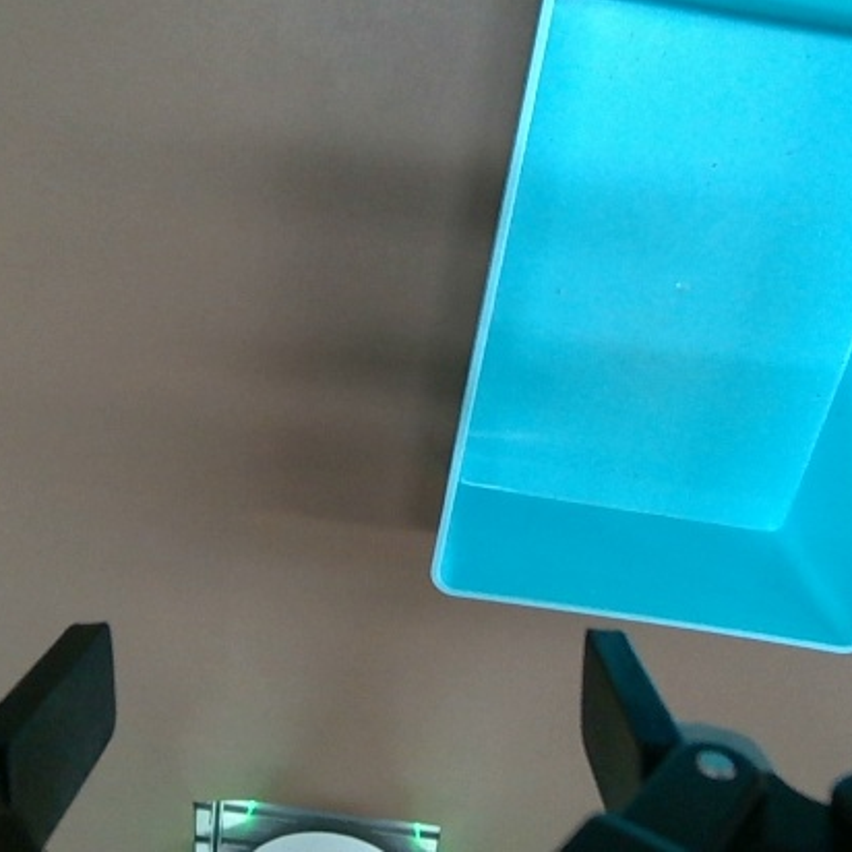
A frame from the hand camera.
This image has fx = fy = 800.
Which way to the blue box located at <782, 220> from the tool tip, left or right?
Right
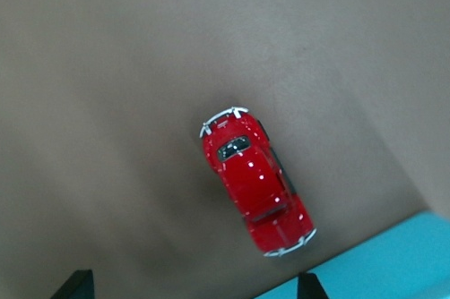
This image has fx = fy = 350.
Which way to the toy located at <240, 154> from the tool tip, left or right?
Right
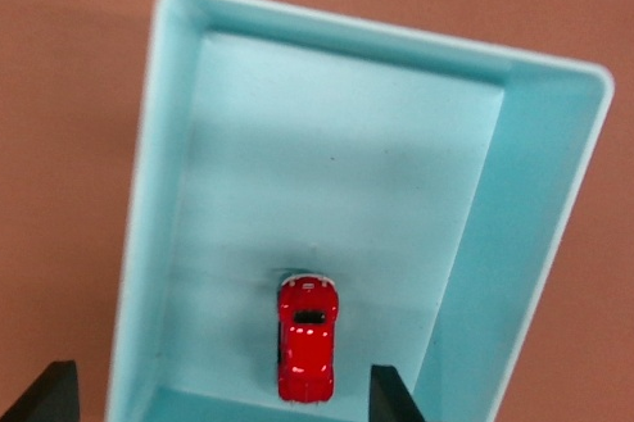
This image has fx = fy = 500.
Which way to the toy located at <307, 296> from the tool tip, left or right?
Right
